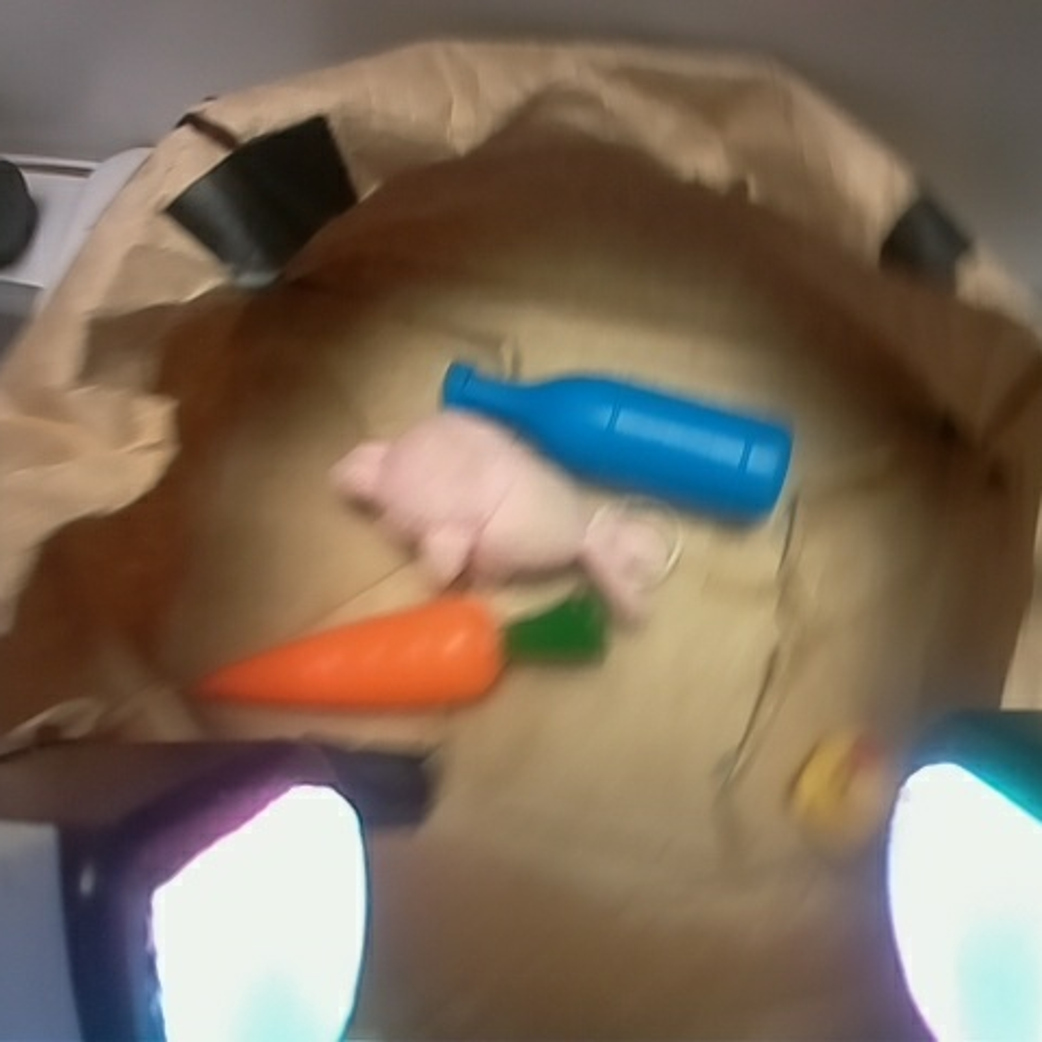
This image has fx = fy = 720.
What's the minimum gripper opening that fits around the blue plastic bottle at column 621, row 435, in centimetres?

3.3 centimetres, roughly.

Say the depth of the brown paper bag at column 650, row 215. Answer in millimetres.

Depth: 220 millimetres.

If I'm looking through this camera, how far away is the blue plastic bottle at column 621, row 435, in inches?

It's roughly 8.7 inches from the lens.

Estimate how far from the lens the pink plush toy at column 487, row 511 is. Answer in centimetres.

Estimated at 20.5 centimetres.

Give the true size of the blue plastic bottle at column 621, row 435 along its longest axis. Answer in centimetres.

I'd put the blue plastic bottle at column 621, row 435 at 11.1 centimetres.

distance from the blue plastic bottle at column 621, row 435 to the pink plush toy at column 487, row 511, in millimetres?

That's roughly 48 millimetres.

